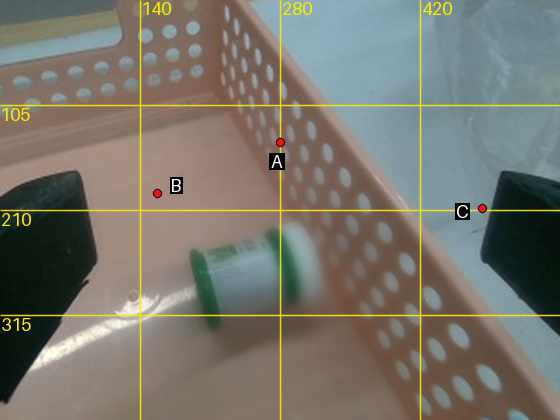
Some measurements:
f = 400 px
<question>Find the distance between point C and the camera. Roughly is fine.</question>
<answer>Looks like 26cm.</answer>
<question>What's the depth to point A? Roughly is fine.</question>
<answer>Depth: 22cm.</answer>
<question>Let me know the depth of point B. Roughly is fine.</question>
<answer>Looks like 23cm.</answer>
